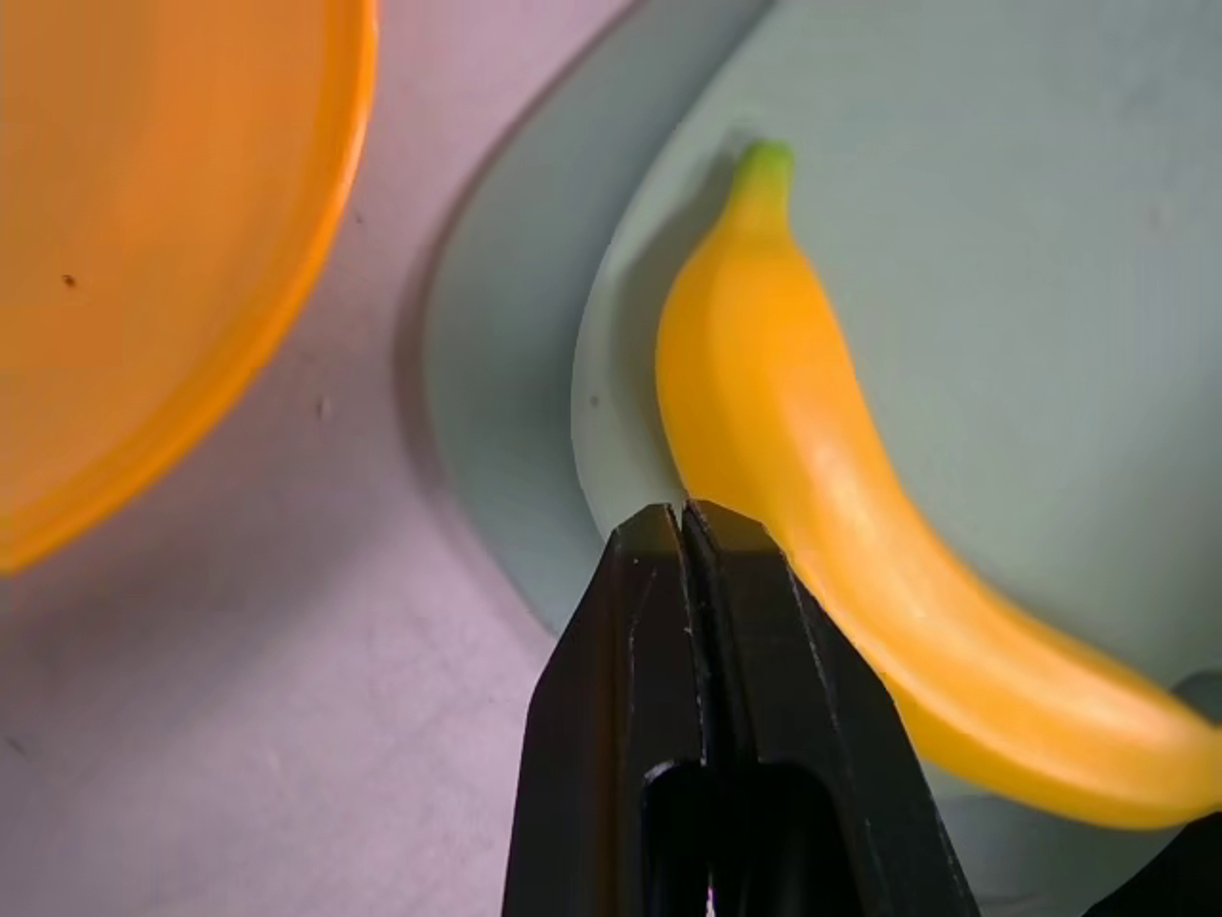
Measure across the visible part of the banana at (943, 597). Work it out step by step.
Real span ≈ 13.9 cm
Edges: (691, 259), (1114, 825)
Span in pixels = √((1114 − 691)² + (825 − 259)²) = 707 px
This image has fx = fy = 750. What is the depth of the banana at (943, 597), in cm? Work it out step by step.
Depth = focal length × real span / span in pixels = 750 × 13.9 / 707 = 14.7 cm
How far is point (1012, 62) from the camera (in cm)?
16.3
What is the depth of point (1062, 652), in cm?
14.7
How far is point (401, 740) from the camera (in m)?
0.149
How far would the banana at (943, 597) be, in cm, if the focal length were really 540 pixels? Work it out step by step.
Depth = focal length × real span / span in pixels = 540 × 13.9 / 707 = 10.6 cm
